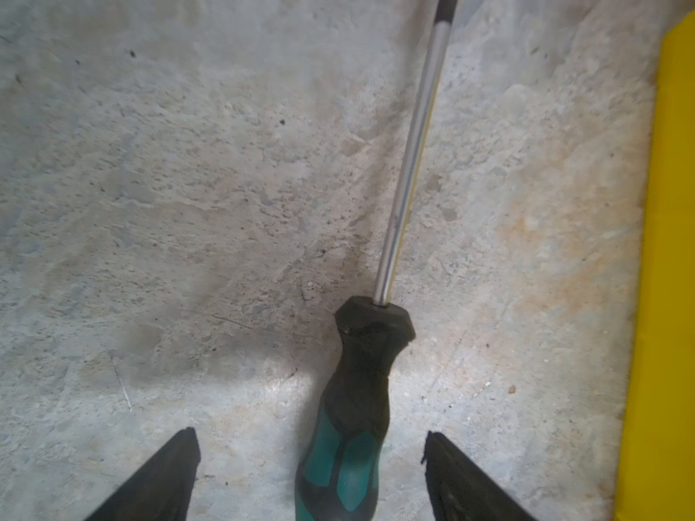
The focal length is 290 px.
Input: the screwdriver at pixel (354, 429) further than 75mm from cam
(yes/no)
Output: yes
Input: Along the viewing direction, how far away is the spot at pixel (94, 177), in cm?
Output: It's roughly 9.6cm from the lens.
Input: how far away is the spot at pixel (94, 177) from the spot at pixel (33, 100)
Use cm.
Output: 2.9cm
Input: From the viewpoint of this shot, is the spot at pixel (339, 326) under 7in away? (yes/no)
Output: yes
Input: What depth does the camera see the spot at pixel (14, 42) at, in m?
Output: The camera is 0.086m from the spot at pixel (14, 42).
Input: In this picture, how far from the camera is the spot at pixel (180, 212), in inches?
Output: Estimated at 4.0in.
